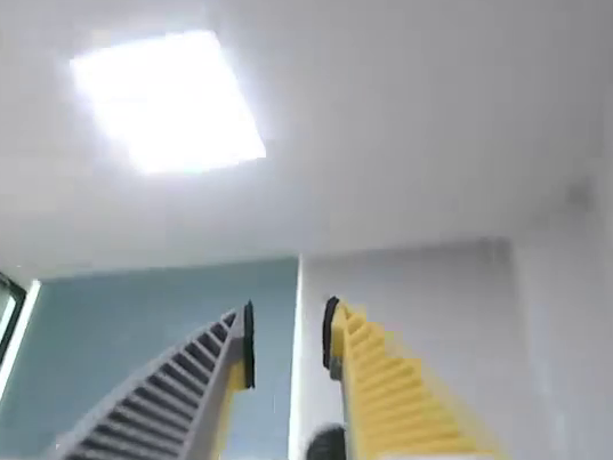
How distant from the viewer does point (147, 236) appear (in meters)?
1.581

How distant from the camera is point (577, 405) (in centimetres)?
108.8

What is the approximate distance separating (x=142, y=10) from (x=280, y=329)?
0.880m

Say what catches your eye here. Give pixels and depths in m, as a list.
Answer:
- ceiling light (169, 98): 1.192 m

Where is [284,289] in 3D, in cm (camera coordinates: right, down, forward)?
(-6.5, 17.7, 153.4)

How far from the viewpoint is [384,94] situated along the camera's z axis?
3.670ft

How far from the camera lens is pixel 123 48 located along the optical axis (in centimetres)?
110.2

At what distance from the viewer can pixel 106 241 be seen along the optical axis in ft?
5.310

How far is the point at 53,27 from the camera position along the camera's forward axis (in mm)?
1081

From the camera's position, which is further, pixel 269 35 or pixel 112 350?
pixel 112 350

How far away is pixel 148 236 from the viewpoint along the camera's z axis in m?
1.581

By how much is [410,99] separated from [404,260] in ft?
1.653

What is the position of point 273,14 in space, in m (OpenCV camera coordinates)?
(-0.065, -0.422, 1.012)

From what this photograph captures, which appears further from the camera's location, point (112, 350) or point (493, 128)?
point (112, 350)

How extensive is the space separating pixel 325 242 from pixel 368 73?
553 mm

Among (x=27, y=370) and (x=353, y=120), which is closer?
(x=353, y=120)

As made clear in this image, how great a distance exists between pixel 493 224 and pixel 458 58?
50.0cm

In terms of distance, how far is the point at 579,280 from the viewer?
1209 millimetres
